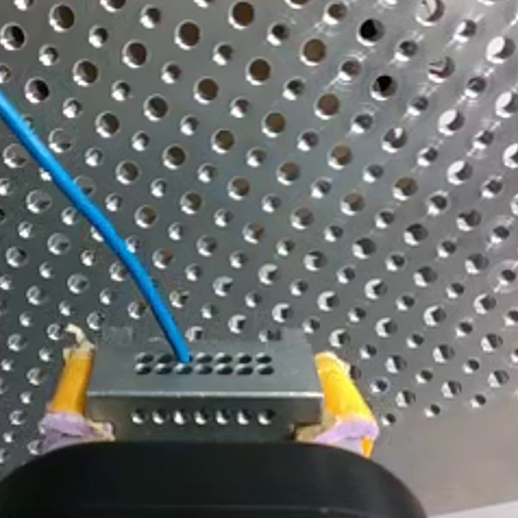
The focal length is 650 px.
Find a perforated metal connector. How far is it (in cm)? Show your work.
Position in the image: (240, 395)
Edge pixels: (92, 384), (318, 387)
Span in the image = √((318 − 92)² + (387 − 384)²) = 226 px
True span ≈ 3.9 cm
Distance = focal length × true span ÷ span in the image = 650 × 3.9 ÷ 226 = 11.2 cm
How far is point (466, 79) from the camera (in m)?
0.23
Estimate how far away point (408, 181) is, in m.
0.26
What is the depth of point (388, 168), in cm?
25.0
